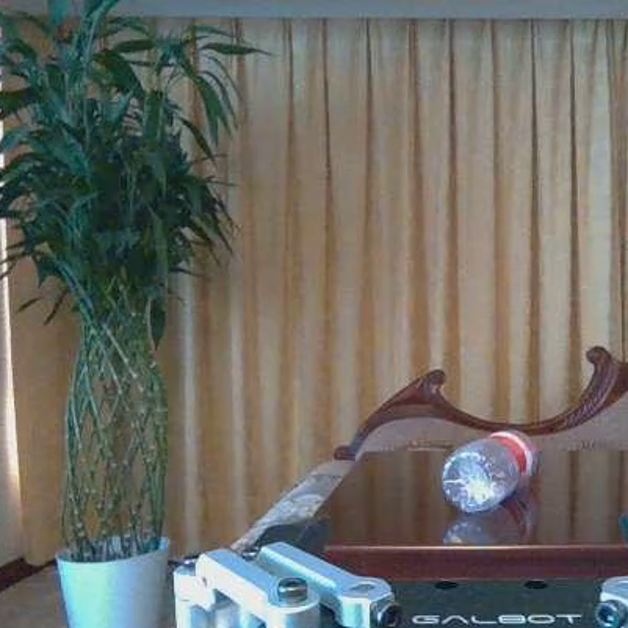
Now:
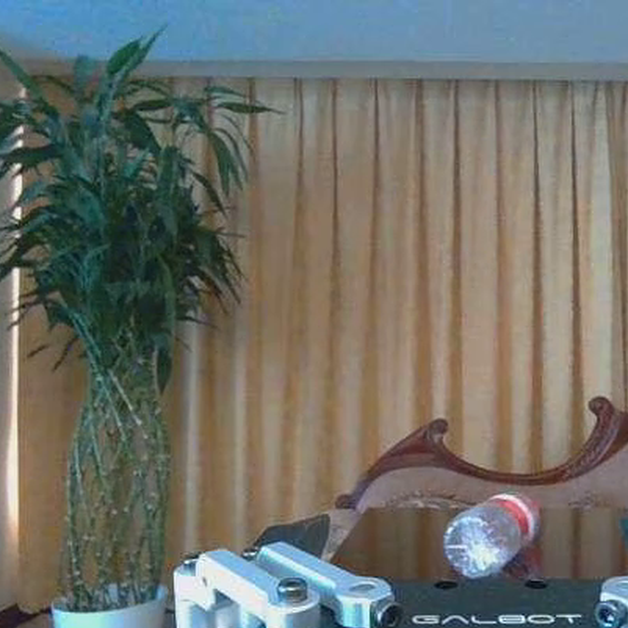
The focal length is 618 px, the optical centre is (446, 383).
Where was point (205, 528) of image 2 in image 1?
[206, 482]
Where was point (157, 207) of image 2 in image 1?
[144, 155]
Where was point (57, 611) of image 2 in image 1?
[62, 562]
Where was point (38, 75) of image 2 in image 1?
[12, 13]
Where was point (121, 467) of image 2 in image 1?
[119, 420]
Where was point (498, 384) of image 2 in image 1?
[496, 335]
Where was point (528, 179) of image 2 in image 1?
[526, 124]
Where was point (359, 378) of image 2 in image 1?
[355, 330]
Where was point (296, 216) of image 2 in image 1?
[288, 165]
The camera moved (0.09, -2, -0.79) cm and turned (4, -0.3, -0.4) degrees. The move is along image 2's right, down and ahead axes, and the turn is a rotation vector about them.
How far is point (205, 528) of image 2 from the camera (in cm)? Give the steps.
In image 1: (206, 482)
Lens distortion: small
Without the rotation = (206, 482) rotated by (-4, 0.3, 0.4) degrees = (206, 525)
Disparity in y = 525 − 528 = -3 px, too small to triangulate
Depth ≈ 258.5 cm
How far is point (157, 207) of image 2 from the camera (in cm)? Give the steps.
In image 1: (144, 155)
Lens distortion: small
Without the rotation = (144, 155) rotated by (-4, 0.3, 0.4) degrees = (156, 201)
Disparity in y = 201 − 207 = -6 px, too small to triangulate
Depth ≈ 181.4 cm
